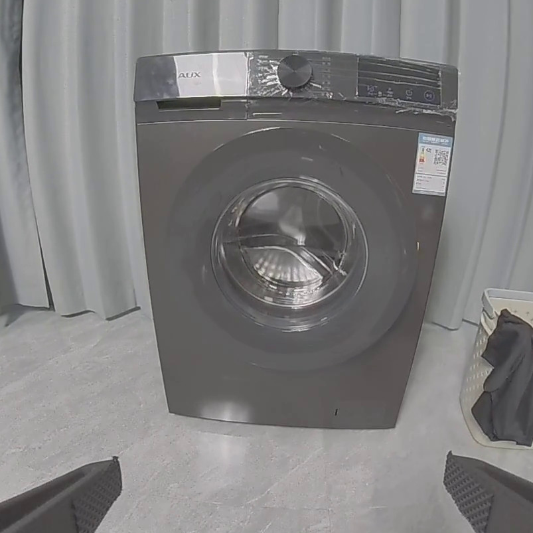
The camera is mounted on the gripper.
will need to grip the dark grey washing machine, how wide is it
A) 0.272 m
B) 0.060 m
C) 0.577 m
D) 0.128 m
C) 0.577 m
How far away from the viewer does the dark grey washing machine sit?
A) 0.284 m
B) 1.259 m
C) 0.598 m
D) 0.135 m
C) 0.598 m
